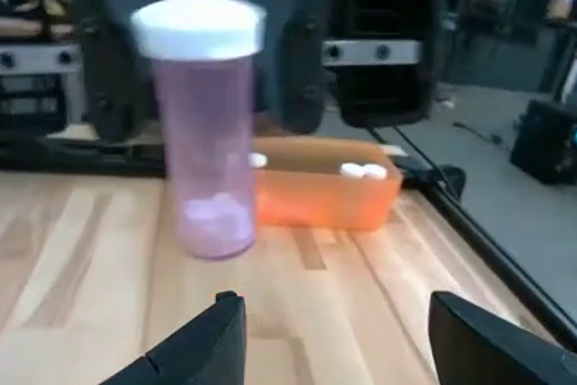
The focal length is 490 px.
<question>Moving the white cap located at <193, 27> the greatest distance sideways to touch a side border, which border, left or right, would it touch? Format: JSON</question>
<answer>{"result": "right"}</answer>
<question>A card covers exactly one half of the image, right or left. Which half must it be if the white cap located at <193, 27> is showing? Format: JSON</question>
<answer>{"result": "right"}</answer>
